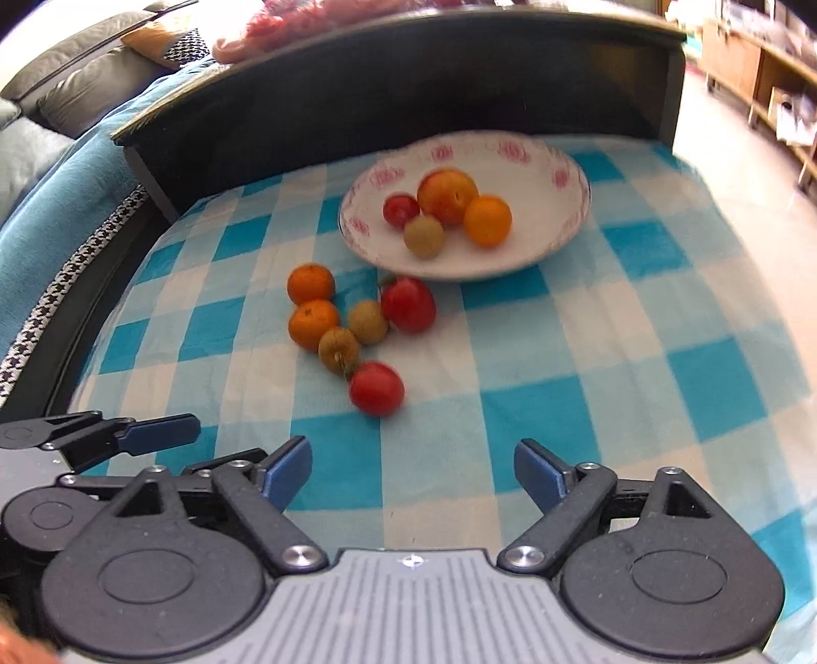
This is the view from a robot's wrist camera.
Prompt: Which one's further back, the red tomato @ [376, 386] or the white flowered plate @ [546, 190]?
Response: the white flowered plate

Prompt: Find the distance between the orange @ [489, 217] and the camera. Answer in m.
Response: around 0.229 meters

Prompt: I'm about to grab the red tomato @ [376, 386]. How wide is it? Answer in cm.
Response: around 2.9 centimeters

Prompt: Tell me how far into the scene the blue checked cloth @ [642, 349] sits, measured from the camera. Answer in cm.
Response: around 18.9 centimeters

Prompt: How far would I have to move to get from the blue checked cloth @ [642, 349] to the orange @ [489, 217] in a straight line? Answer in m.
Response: around 0.124 meters

